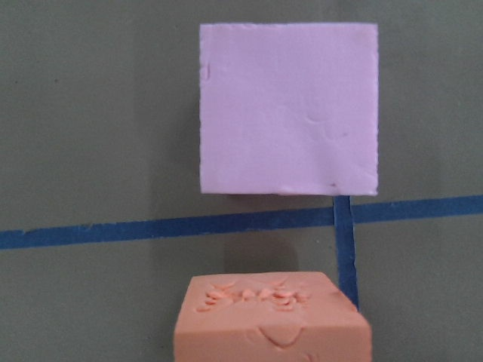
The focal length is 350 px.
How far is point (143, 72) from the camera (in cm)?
18.1
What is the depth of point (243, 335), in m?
0.11
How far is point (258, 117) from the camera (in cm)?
12.2
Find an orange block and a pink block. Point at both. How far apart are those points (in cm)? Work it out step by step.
Orange block: at (272, 317), depth ≈ 11.4 cm
Pink block: at (288, 109), depth ≈ 12.2 cm
Difference across the image ≈ 7.0 cm
Depth difference = 12.2 − 11.4 = 0.8 cm
Total distance = √(difference across the image² + depth difference²) = √(7.0² + 0.8²) = 7.0 cm
